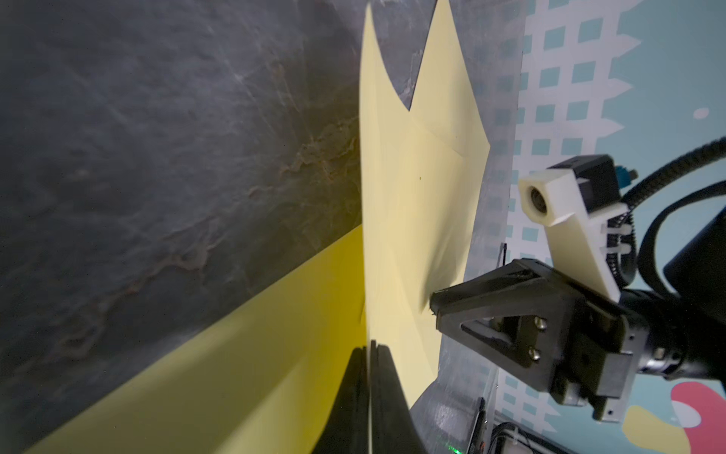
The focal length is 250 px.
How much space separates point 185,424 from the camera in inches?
2.55

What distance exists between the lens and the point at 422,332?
0.20 metres

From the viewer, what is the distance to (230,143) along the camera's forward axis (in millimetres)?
66

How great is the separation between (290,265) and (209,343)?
3.0cm

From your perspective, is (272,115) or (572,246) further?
(572,246)

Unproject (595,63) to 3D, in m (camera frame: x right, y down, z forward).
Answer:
(0.399, -0.255, 0.440)

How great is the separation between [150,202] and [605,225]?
0.23m

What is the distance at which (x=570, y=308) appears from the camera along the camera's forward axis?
155 mm

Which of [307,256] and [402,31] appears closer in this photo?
[307,256]

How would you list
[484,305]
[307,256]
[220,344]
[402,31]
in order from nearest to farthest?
[220,344] < [307,256] < [402,31] < [484,305]

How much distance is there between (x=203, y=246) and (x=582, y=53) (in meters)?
0.64

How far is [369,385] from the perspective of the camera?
7.6 cm

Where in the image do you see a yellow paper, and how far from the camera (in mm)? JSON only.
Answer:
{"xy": [416, 204], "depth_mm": 159}

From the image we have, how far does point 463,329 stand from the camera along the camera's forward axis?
7.13 inches

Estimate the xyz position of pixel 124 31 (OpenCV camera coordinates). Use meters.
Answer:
(-0.046, -0.034, 0.048)

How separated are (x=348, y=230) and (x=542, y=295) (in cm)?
13.3

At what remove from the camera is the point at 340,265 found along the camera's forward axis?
0.350ft

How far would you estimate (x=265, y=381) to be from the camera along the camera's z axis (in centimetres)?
8.3
